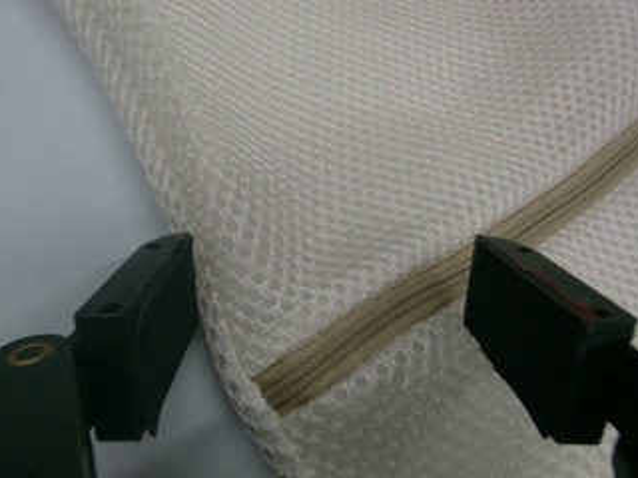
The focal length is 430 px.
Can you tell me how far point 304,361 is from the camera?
9.1 centimetres

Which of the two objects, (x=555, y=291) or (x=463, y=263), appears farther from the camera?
(x=463, y=263)

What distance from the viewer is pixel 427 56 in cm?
16.2

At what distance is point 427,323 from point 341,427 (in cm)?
3.0

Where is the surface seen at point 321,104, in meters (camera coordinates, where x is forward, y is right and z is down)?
(0.141, 0.001, -0.044)

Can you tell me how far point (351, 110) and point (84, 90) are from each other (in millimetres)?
83

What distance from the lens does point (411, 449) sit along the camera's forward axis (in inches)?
3.68

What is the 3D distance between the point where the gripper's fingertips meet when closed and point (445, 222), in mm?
33

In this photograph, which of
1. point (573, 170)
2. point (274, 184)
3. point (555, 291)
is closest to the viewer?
point (555, 291)

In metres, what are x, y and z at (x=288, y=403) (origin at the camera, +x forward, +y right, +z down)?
(0.087, -0.006, 0.033)

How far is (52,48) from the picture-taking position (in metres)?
0.126

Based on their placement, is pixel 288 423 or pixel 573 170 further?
pixel 573 170

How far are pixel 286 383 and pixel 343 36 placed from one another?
0.399 ft

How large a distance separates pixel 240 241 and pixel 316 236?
1.9 cm

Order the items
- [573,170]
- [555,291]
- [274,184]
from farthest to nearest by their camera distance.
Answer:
[573,170], [274,184], [555,291]

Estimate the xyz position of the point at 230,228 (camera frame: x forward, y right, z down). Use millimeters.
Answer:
(97, -20, -2)

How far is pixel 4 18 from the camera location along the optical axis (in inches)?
4.93

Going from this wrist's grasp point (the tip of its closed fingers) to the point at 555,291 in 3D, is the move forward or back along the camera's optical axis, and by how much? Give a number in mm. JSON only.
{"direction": "back", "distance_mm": 39}

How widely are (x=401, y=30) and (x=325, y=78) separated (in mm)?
39

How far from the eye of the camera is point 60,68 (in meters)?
0.124

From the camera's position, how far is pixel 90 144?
0.386 feet

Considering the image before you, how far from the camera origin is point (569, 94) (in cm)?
16.3

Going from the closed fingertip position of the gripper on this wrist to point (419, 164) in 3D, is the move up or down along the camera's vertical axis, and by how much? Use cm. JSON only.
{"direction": "up", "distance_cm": 2.9}

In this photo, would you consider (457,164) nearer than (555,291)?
No

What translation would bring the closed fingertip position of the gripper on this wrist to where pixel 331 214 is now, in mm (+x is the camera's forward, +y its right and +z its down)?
(-5, 1, -14)

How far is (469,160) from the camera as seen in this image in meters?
0.142

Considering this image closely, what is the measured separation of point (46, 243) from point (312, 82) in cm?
9.5
